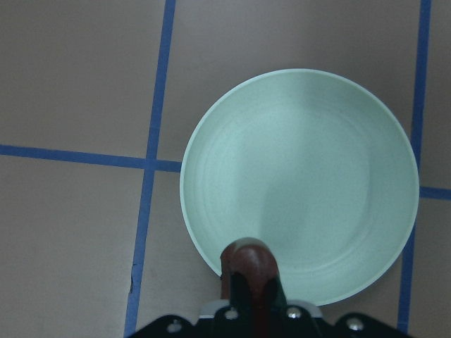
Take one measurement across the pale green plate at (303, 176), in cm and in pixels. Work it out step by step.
True span ≈ 19.8 cm
Edge pixels: (187, 144), (414, 221)
Span in pixels = √((414 − 187)² + (221 − 144)²) = 240 px
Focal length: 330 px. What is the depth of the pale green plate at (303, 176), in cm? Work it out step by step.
Depth = focal length × true span ÷ span in pixels = 330 × 19.8 ÷ 240 = 27.2 cm
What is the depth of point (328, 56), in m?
0.304
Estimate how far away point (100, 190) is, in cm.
30.2
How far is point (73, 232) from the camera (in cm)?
30.0
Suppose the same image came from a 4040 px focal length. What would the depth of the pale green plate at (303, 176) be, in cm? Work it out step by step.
Depth = focal length × true span ÷ span in pixels = 4040 × 19.8 ÷ 240 = 333.3 cm
